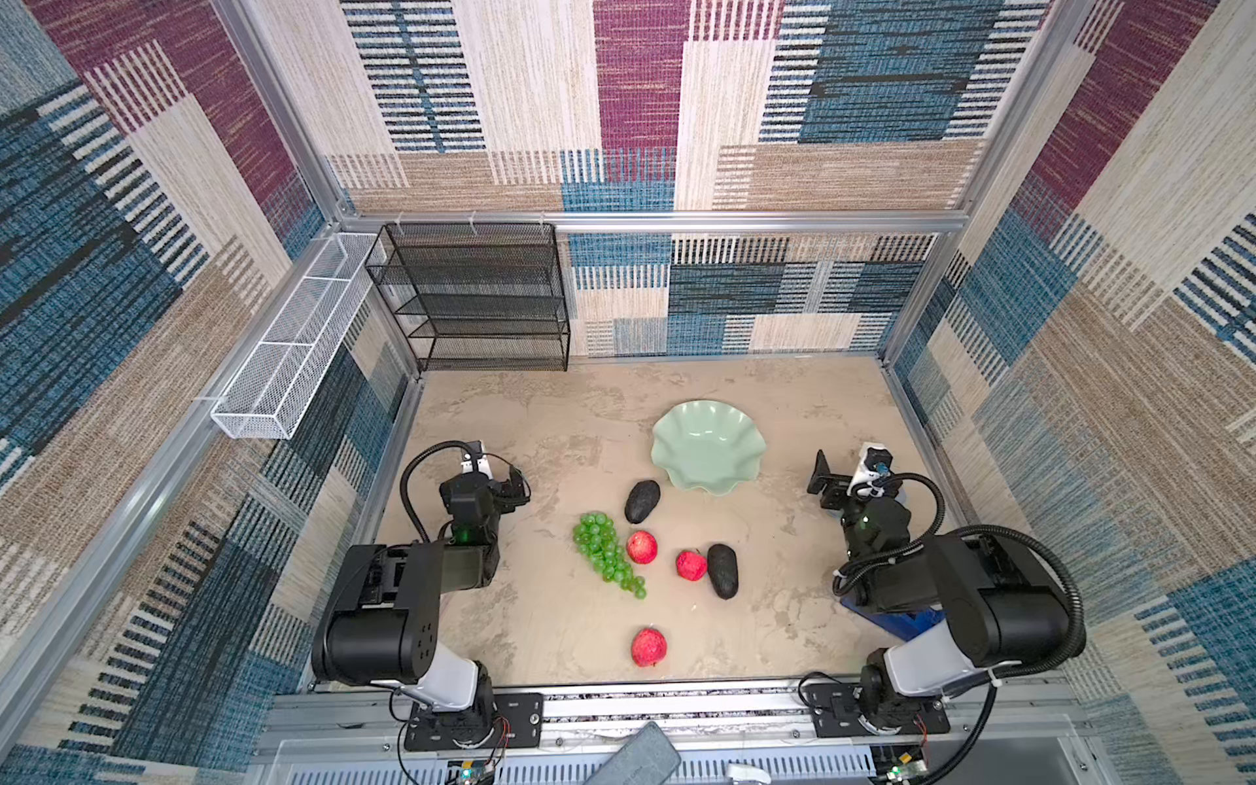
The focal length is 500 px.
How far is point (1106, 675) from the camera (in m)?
0.71
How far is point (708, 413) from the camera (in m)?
1.06
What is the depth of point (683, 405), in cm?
106.8
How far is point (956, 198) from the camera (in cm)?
95.8
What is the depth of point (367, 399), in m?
1.07
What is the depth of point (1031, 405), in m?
0.83
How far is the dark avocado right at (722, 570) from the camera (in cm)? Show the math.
Real span ≈ 9.0 cm
Edges: (722, 543), (722, 598)
Apparent span = 598 − 543 = 55 px
Distance from the camera = focal length × real span / apparent span = 500 × 9.0 / 55 = 81.8 cm
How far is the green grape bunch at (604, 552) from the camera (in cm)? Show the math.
Real span ≈ 14.7 cm
Edges: (584, 515), (624, 588)
Apparent span = √((624 − 584)² + (588 − 515)²) = 83 px
Distance from the camera = focal length × real span / apparent span = 500 × 14.7 / 83 = 88.6 cm
